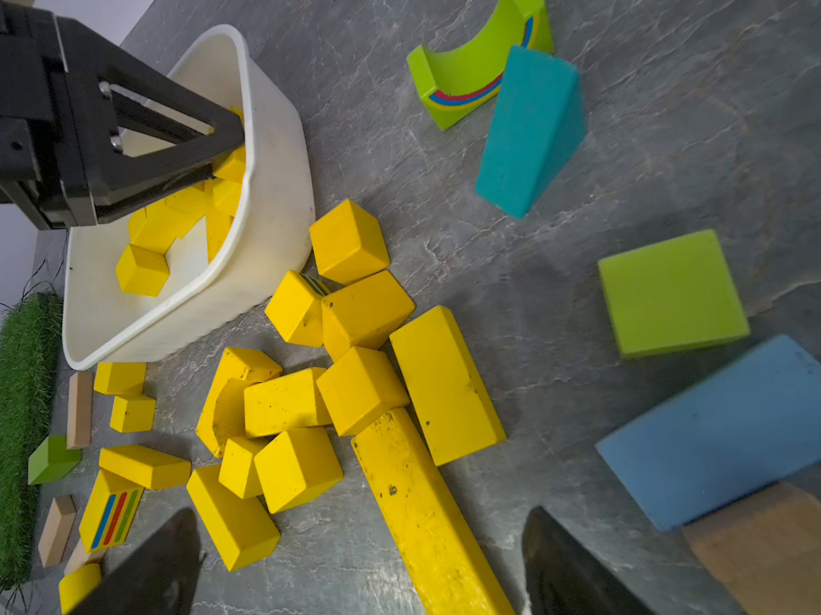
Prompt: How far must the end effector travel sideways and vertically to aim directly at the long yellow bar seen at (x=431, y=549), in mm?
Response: right by 31 millimeters, down by 62 millimeters

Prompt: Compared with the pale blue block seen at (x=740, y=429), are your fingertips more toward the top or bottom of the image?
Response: bottom

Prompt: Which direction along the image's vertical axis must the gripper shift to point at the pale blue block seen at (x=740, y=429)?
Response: up

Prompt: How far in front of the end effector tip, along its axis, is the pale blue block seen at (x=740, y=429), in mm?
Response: 23 millimeters

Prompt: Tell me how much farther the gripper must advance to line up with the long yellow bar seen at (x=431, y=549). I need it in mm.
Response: 37 millimeters

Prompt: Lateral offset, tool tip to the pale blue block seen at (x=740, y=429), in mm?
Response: right by 113 millimeters

